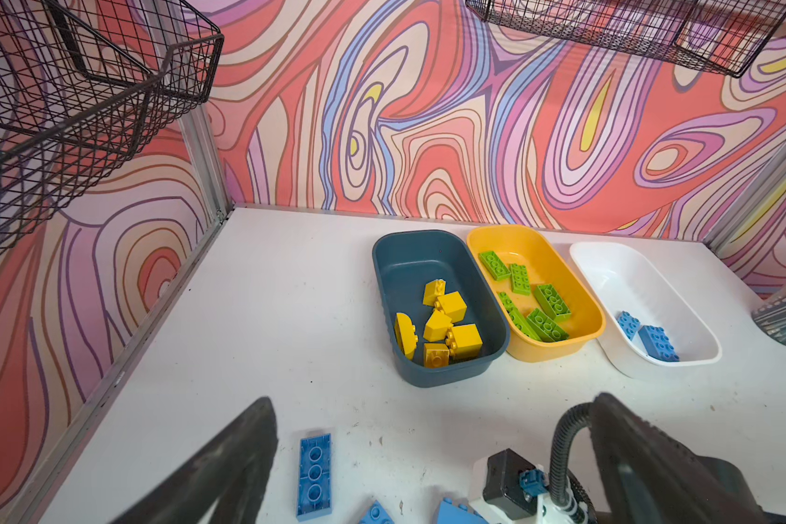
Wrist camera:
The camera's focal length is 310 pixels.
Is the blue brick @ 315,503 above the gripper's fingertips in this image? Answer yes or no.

No.

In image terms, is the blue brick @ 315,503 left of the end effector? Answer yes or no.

Yes.

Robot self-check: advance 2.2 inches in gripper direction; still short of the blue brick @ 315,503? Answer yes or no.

Yes.

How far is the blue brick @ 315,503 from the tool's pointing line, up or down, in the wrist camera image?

Nudge it 10.4 inches down.

